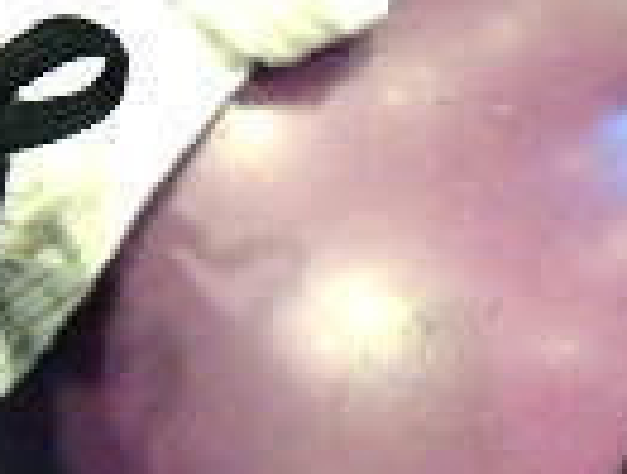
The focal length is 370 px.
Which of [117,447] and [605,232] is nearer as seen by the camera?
[117,447]

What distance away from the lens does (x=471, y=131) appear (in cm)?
20.9

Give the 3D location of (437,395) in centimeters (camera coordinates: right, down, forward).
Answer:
(6.3, 8.4, 17.7)

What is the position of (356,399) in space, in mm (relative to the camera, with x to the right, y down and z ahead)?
(18, 79, 170)

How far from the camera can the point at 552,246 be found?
20.9 cm

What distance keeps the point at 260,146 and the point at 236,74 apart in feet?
0.118

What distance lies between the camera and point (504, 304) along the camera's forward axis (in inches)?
7.73

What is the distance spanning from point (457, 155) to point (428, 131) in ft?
0.073

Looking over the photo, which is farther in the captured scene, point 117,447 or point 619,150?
point 619,150

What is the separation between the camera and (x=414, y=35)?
0.211 m

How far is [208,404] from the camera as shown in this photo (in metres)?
0.161

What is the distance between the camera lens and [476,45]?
22.0 centimetres

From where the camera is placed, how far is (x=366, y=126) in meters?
0.197

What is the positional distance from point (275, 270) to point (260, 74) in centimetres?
10.2

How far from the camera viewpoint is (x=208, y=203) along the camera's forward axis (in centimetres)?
17.7

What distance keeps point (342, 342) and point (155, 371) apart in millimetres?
87

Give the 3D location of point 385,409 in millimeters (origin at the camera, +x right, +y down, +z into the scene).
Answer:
(32, 86, 171)

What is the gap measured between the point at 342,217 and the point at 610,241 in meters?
0.207

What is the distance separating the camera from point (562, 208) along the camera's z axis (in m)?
0.214

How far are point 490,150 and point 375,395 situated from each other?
0.526 feet
